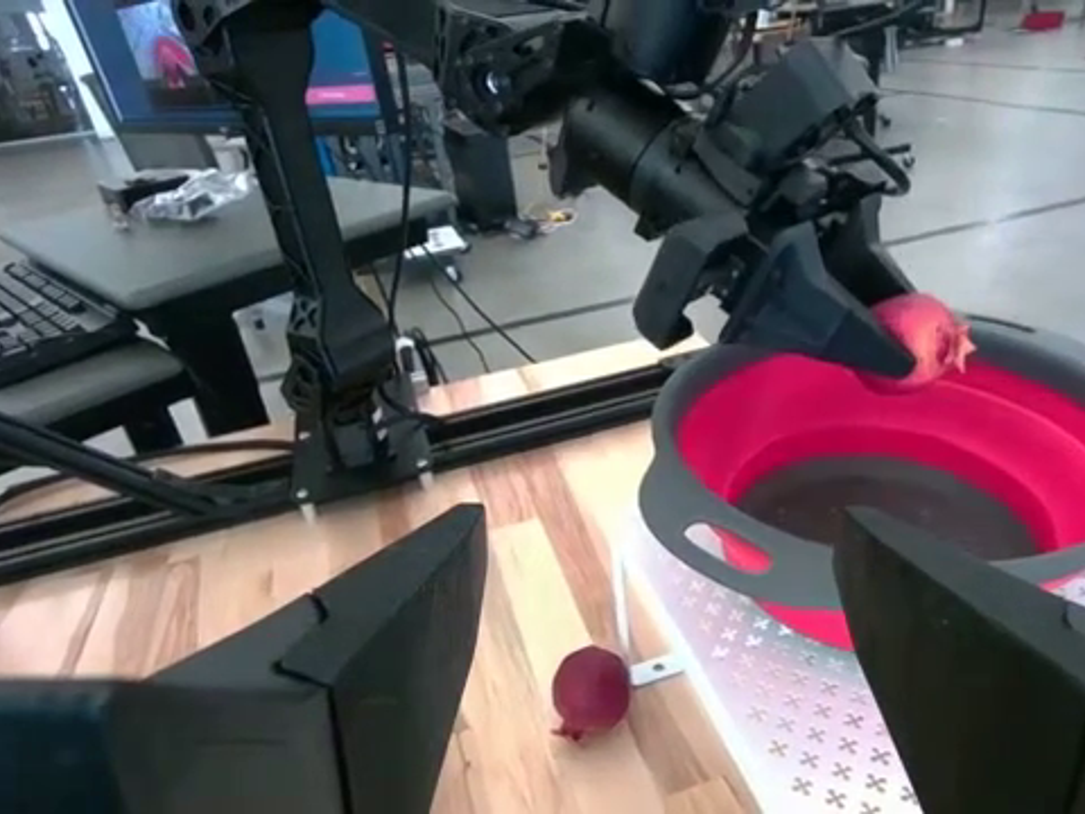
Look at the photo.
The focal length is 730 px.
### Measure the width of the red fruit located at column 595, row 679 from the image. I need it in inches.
1.8in.

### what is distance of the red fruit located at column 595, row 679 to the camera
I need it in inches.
16.7in.

